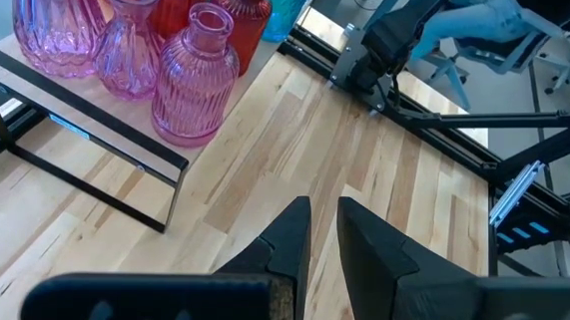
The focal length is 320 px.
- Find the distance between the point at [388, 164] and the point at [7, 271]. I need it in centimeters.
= 55.8
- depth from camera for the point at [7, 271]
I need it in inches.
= 13.3
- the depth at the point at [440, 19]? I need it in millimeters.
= 498
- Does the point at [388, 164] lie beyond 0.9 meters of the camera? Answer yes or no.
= No
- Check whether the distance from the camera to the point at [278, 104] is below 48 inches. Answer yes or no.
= Yes
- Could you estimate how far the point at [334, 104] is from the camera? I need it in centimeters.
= 63.0
